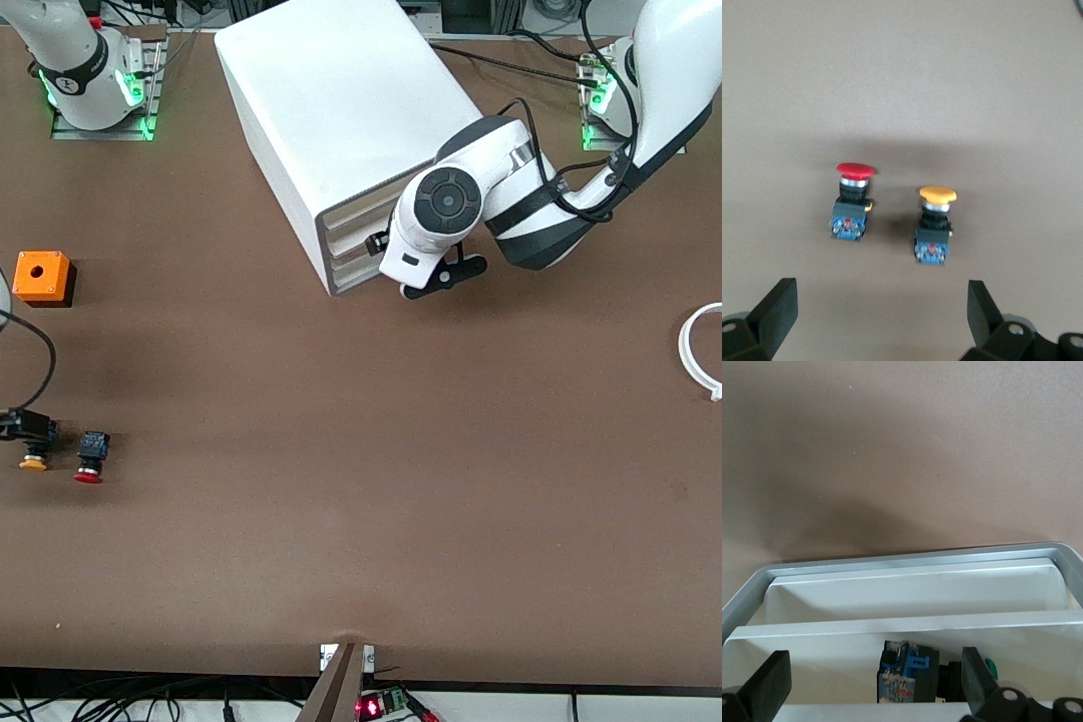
[request] How far must the fingertips go to be at the drawer at x=916, y=620?
[reply] 1.7 in.
